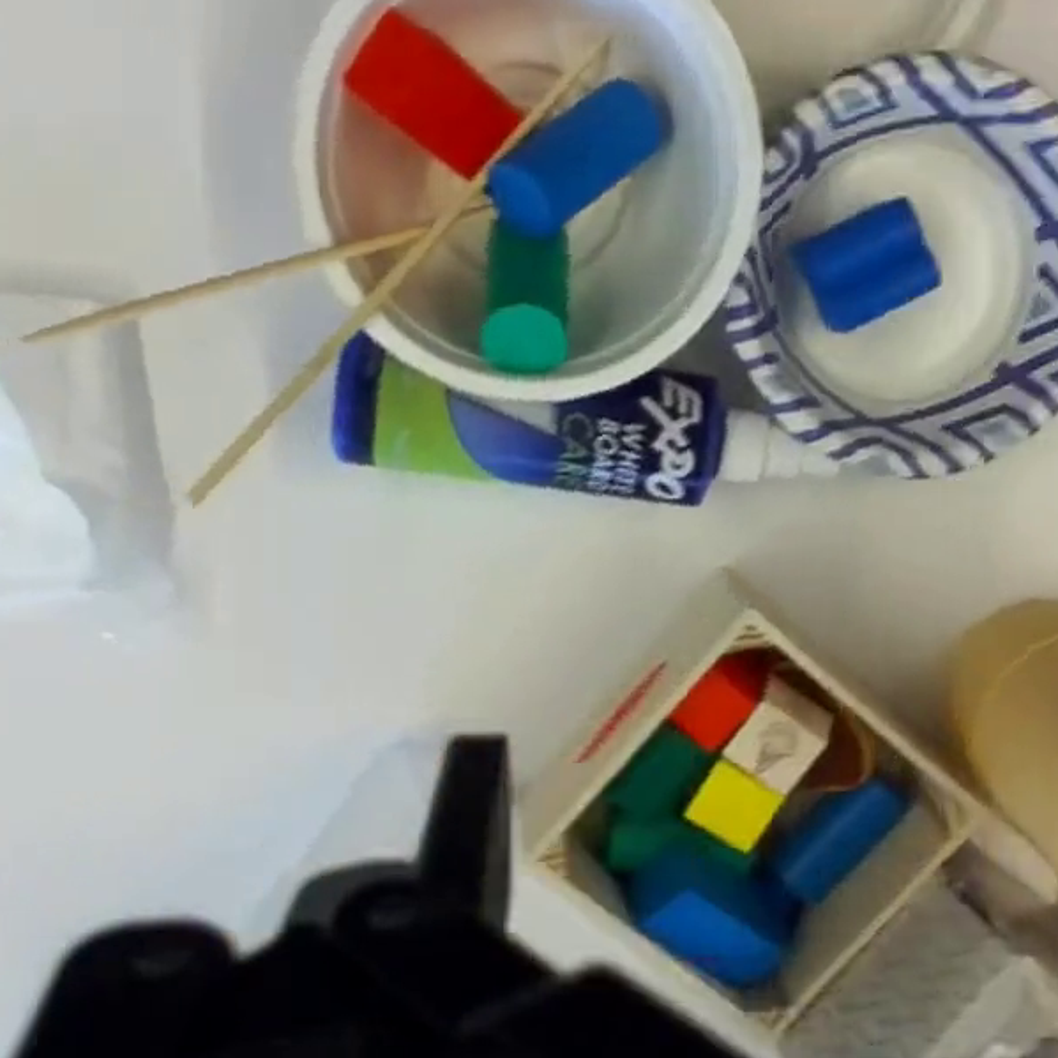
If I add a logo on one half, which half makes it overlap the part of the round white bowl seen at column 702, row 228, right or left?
right
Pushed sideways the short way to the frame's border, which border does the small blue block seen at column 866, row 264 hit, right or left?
right
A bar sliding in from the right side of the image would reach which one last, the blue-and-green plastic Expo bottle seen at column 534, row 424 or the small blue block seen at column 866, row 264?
the blue-and-green plastic Expo bottle
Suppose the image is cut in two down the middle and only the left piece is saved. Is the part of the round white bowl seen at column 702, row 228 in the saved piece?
no
